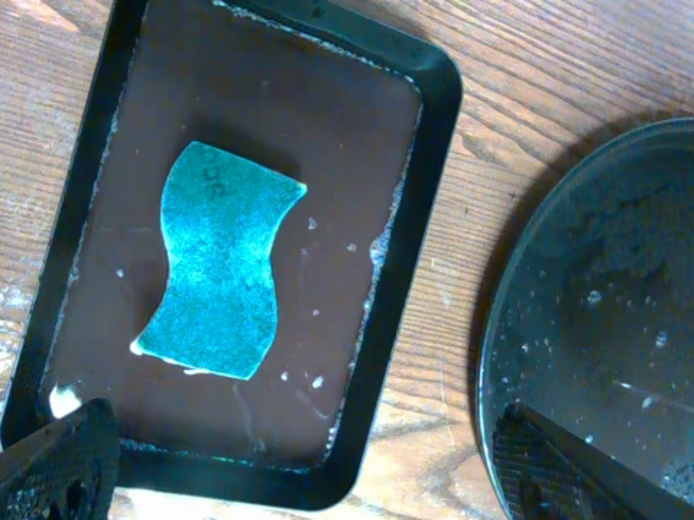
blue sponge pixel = [220, 260]
